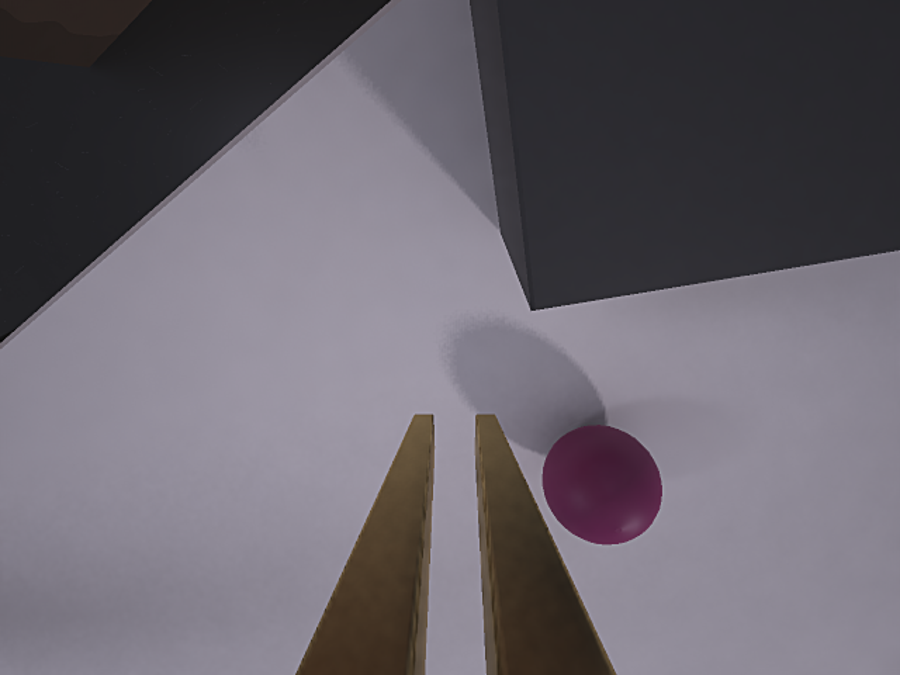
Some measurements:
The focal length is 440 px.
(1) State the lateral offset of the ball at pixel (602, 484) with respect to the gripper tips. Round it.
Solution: 5cm to the right
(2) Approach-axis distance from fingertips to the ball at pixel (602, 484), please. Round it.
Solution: 2cm
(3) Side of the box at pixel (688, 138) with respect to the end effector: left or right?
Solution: right
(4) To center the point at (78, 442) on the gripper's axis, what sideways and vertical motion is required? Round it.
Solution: 16cm to the left and 6cm down
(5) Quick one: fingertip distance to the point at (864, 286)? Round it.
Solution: 15cm
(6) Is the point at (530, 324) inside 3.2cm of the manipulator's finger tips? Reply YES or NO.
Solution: NO
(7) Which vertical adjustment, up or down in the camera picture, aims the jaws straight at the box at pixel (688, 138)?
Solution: up
